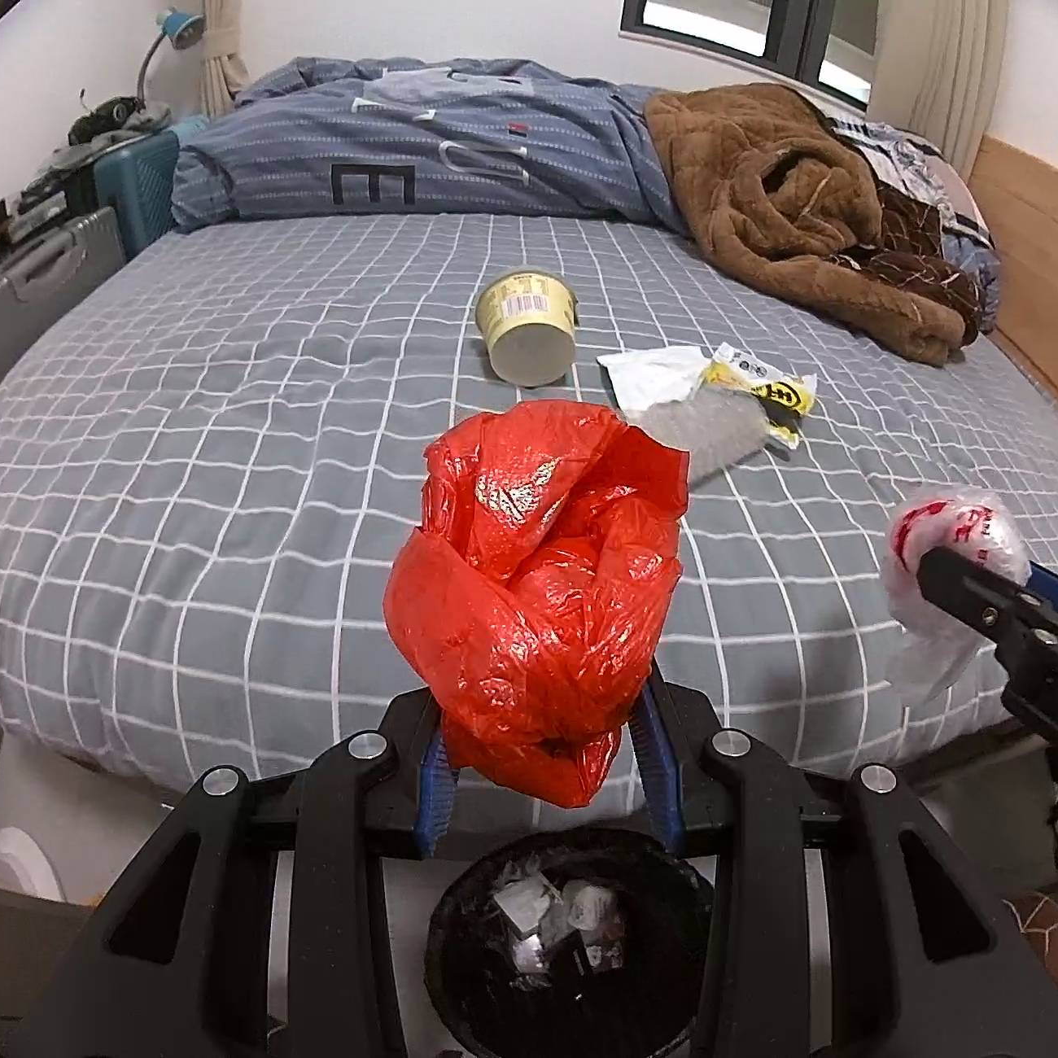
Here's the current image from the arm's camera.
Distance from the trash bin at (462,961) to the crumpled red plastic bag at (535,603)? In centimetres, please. 50
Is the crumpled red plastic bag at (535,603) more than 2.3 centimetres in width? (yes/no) Yes
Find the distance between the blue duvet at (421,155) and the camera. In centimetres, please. 66
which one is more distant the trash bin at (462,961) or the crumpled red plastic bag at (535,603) trash bin
